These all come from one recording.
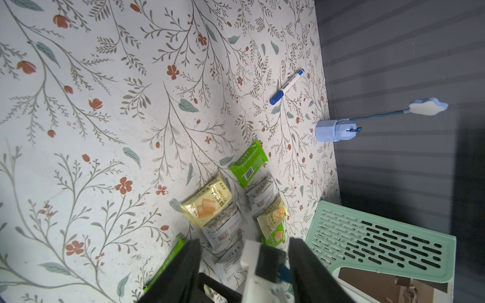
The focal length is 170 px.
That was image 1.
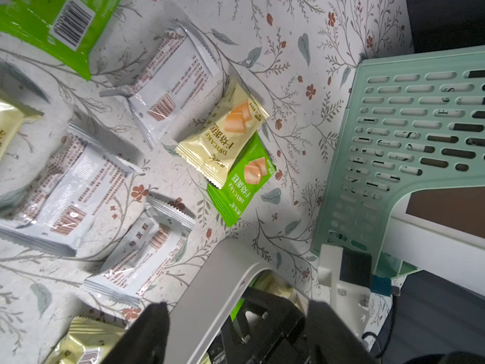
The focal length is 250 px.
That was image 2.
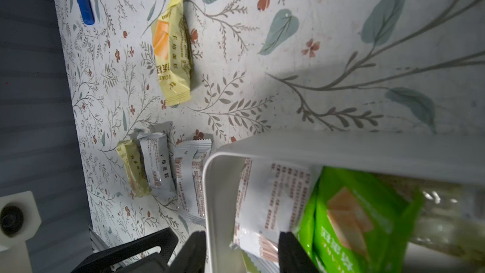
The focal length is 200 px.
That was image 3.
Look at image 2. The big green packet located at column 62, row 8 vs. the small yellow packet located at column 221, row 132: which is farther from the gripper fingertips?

The big green packet.

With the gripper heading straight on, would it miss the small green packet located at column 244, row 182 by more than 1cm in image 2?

Yep.

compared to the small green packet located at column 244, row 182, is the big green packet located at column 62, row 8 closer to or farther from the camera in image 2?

Closer.

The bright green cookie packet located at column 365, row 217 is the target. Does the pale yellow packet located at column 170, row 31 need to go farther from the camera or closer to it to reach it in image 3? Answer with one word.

Closer.

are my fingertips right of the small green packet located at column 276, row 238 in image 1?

Nope.

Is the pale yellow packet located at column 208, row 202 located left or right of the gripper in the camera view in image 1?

Left.

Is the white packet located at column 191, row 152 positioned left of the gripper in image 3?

Yep.

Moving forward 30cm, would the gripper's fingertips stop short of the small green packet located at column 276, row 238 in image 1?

Nope.

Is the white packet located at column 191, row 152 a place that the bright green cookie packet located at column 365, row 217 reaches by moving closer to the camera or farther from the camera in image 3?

Farther.

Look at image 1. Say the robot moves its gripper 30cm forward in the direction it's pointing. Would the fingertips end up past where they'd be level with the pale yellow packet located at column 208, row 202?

Yep.

